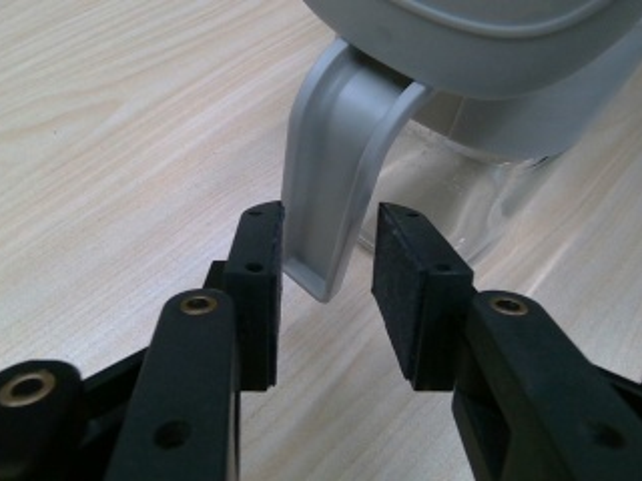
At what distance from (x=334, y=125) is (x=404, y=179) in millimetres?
109

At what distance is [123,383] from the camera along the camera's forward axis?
0.068 meters

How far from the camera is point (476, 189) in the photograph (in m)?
0.194

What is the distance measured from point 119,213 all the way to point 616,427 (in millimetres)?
170

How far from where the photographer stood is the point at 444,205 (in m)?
0.188

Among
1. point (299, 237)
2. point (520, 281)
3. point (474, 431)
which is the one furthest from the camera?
point (520, 281)

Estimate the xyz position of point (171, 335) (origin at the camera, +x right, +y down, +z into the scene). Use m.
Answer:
(-0.023, 0.015, 0.067)

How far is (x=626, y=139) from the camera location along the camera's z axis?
0.221 metres

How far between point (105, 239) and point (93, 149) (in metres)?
0.051

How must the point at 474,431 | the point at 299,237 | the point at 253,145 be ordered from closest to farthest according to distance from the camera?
the point at 474,431 < the point at 299,237 < the point at 253,145

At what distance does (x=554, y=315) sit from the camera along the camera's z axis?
6.43 inches

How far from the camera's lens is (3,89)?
0.206 m

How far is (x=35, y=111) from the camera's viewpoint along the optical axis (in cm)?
19.9

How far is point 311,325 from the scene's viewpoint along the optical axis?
0.502 ft

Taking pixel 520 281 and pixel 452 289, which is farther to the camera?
pixel 520 281

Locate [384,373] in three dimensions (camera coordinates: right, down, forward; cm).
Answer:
(2.1, 4.4, 14.6)

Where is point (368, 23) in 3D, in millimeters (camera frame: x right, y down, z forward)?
(8, -38, 76)

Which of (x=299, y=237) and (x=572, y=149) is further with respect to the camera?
(x=572, y=149)

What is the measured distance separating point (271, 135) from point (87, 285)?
0.336 feet

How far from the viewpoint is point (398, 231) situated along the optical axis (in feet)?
0.318

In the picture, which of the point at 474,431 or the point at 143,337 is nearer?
the point at 474,431

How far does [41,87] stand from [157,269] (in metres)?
0.127

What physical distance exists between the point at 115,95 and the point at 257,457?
0.179 meters
